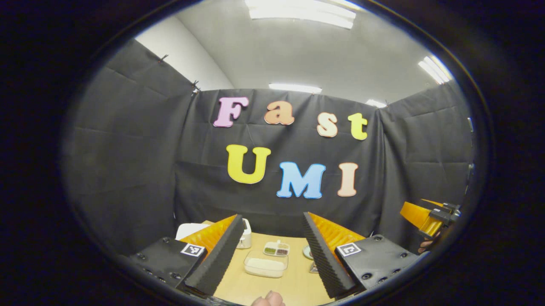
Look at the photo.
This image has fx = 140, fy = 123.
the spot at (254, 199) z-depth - 39.9 inches
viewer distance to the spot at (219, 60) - 85.5 inches
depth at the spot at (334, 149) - 39.1 inches
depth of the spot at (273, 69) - 94.7 inches
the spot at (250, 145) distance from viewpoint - 42.4 inches
